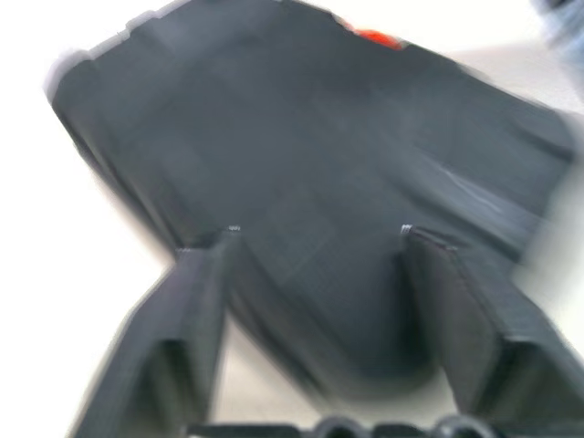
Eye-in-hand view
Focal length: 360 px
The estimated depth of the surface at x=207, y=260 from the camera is 3.1 inches.
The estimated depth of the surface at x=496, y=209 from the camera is 4.7 inches.
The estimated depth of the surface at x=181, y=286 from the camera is 2.8 inches.
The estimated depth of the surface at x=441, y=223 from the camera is 4.4 inches.
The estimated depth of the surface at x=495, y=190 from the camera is 4.9 inches.
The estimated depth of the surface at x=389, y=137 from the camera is 5.4 inches.
